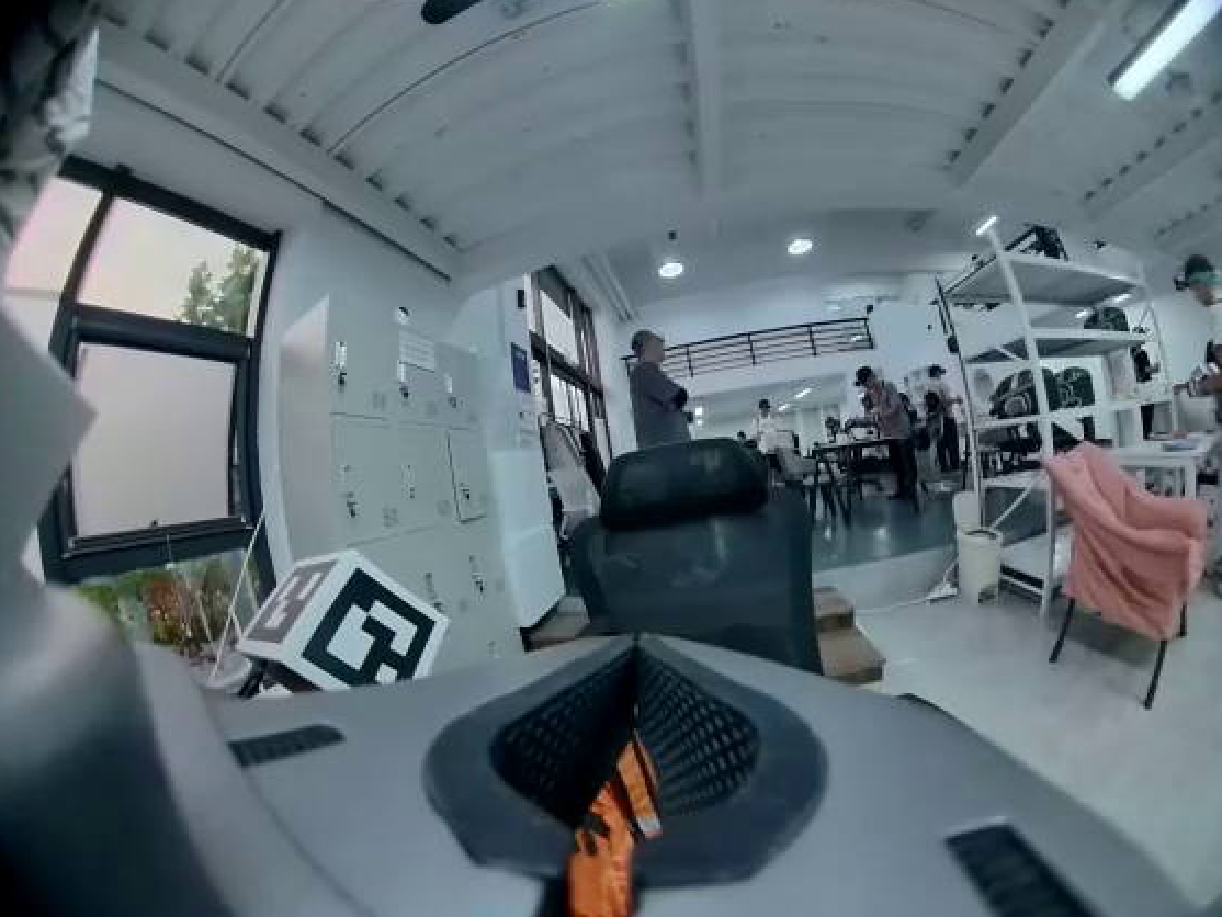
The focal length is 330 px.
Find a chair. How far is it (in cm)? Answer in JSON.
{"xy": [698, 536], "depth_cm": 68.7}
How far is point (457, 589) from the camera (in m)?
1.329
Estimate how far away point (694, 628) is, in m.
0.623
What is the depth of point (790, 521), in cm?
66.6
